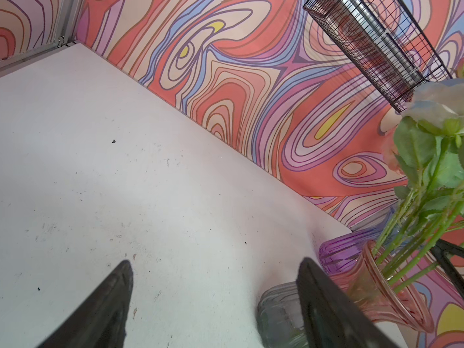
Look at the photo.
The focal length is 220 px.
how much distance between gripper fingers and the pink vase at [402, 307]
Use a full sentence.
Measured from the fingertips, the pink vase at [402, 307] is 27.3 centimetres away.
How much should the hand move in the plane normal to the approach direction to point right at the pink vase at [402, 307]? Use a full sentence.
To line the gripper up with the pink vase at [402, 307] in its own frame, it should move 20.6 centimetres to the right and 16.3 centimetres down.
